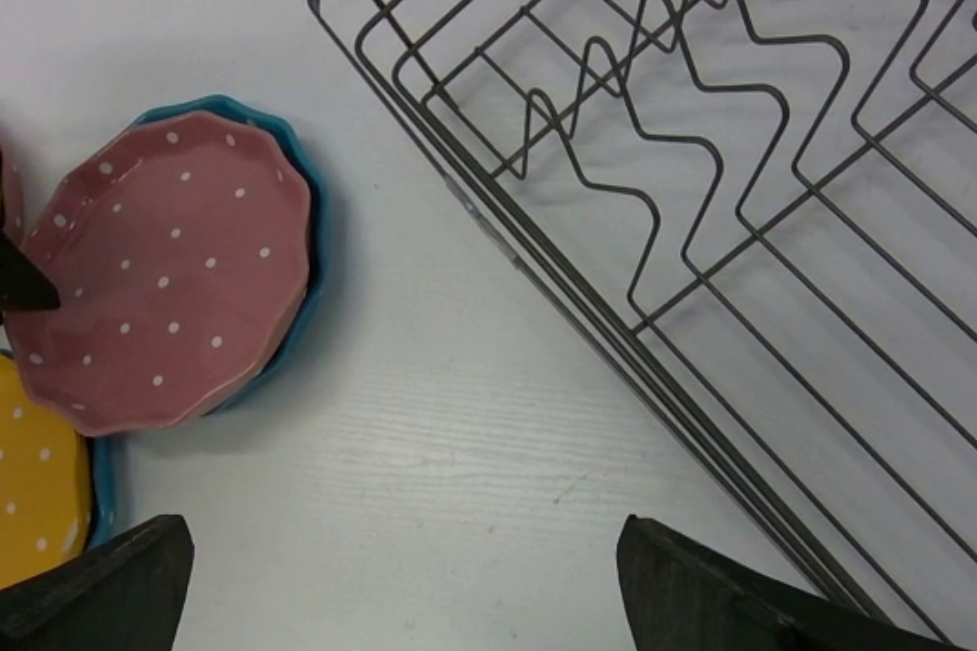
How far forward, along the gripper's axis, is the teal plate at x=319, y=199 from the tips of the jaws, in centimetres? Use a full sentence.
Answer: The axial distance from the jaws to the teal plate at x=319, y=199 is 27.1 centimetres.
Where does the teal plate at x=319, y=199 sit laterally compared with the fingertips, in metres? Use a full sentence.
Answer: The lateral offset of the teal plate at x=319, y=199 from the gripper fingertips is 0.046 metres left.
